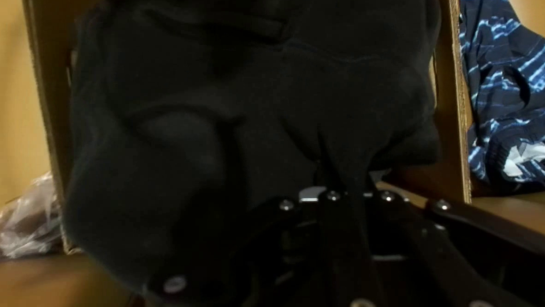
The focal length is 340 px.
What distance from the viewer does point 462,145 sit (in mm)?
310

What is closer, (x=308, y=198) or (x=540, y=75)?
(x=308, y=198)

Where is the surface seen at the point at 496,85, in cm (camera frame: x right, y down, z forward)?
(39.4, -12.0, 58.4)

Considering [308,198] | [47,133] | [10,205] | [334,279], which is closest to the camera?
[334,279]

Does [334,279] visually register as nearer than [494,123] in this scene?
Yes

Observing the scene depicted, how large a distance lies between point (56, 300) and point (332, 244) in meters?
0.388

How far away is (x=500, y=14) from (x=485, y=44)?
63 mm

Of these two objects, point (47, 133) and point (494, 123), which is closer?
point (47, 133)

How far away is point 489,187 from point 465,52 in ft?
0.820

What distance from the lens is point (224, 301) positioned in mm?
87

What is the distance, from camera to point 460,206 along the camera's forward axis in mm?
119

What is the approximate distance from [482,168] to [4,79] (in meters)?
0.802

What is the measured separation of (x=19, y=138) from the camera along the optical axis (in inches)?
20.90

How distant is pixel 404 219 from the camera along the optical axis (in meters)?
0.108

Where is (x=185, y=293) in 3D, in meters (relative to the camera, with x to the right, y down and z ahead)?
(-0.021, 0.034, 0.083)

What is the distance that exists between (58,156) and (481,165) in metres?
0.641

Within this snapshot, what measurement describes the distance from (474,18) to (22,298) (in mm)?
784

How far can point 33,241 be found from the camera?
0.485 metres

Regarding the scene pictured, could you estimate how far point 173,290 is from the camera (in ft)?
0.273

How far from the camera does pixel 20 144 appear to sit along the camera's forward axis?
532 mm

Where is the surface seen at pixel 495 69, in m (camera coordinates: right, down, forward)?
(0.397, -0.149, 0.590)

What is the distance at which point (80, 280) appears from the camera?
40.4cm

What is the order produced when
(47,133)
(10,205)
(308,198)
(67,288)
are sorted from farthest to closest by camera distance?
(10,205)
(67,288)
(47,133)
(308,198)
